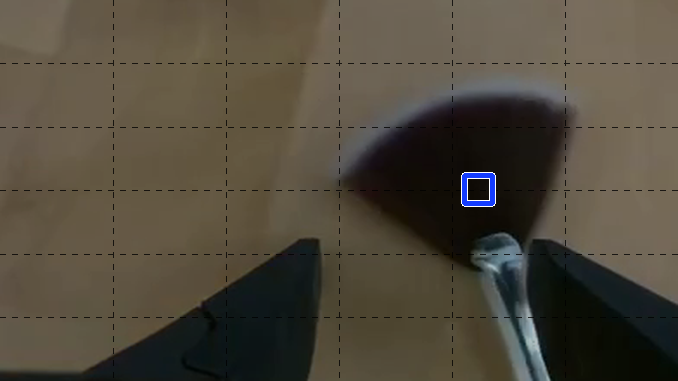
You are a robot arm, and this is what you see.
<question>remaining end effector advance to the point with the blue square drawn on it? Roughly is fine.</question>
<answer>Approx. 12 mm.</answer>
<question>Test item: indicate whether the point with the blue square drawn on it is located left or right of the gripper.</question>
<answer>Right.</answer>
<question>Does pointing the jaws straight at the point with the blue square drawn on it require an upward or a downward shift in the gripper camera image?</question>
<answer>Up.</answer>
